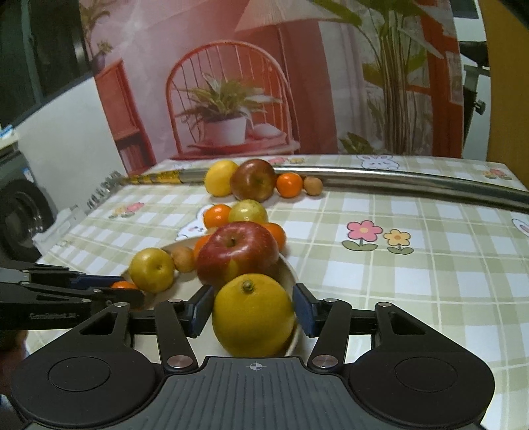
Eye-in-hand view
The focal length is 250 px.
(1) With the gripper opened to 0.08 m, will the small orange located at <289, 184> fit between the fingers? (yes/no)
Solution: yes
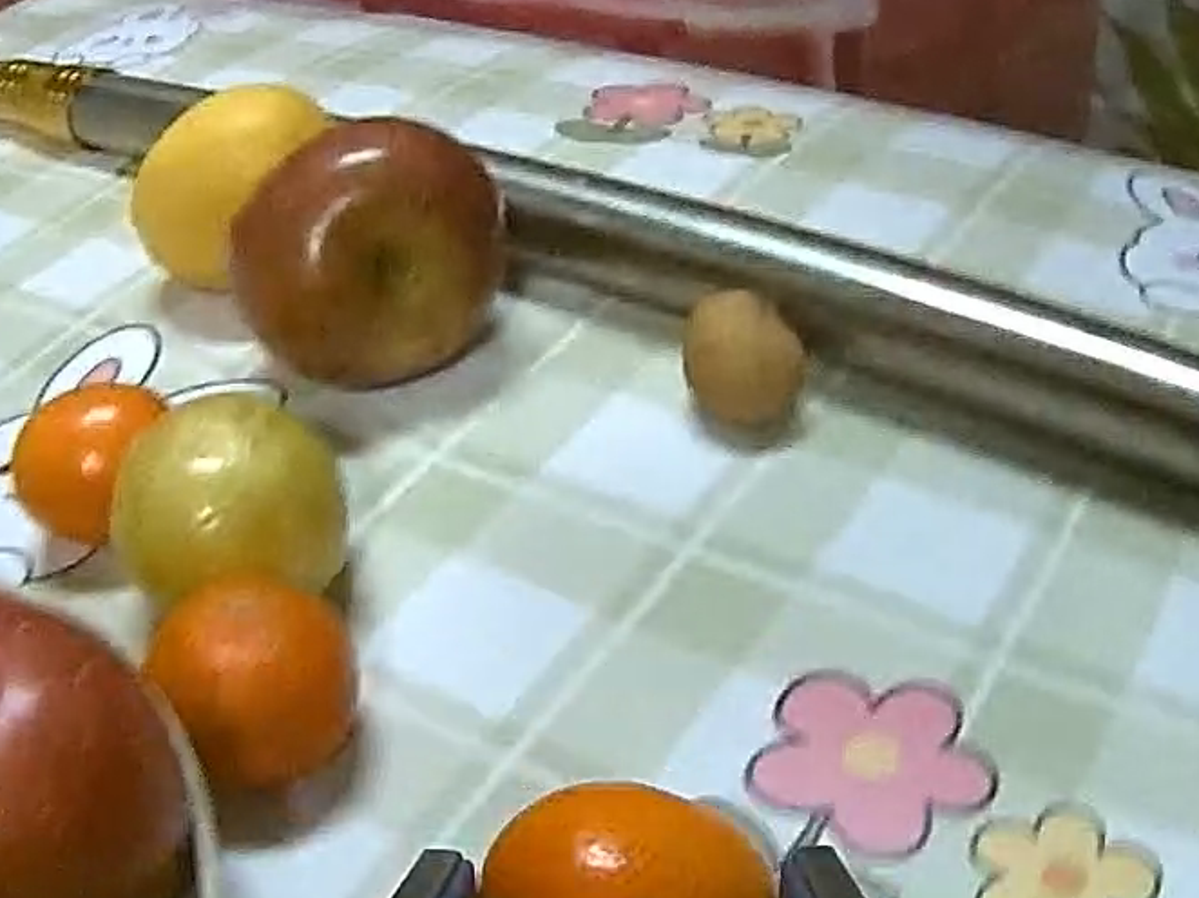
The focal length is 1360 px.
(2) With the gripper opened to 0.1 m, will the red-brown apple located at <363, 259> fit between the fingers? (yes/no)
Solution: yes
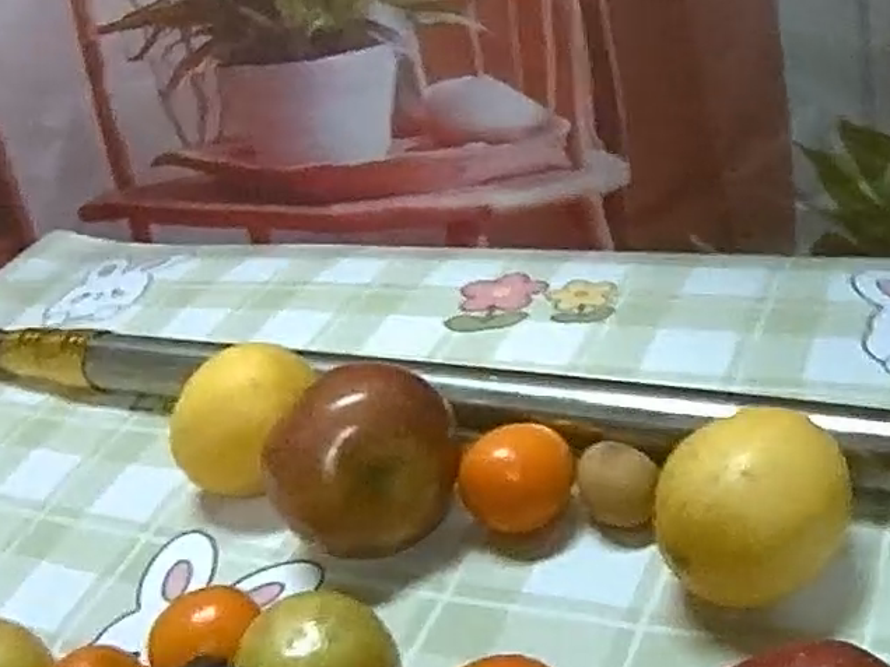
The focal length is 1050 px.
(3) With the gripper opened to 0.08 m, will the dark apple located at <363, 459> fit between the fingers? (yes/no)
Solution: yes
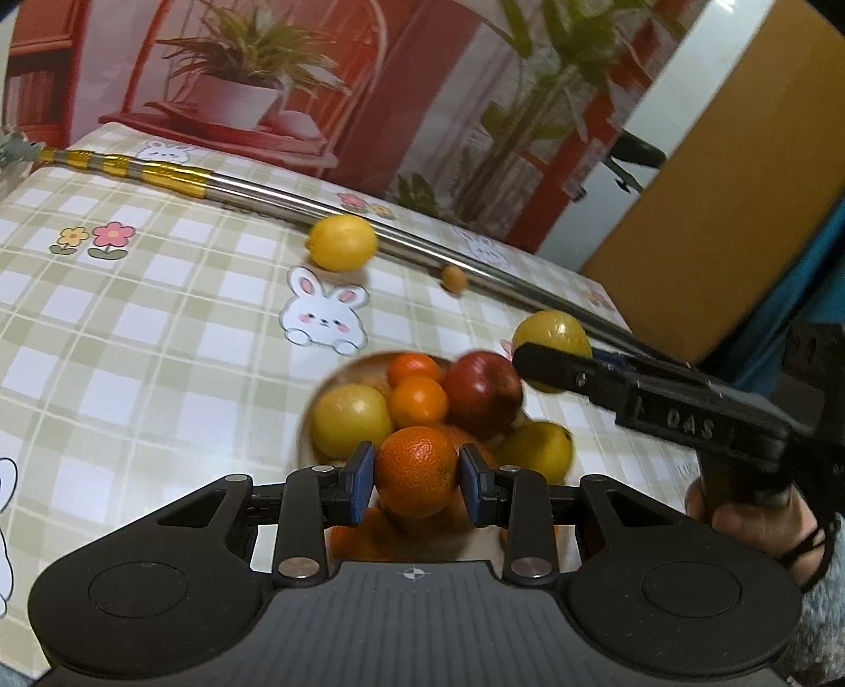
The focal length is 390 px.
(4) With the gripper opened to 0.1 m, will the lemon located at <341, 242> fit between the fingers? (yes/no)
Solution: yes
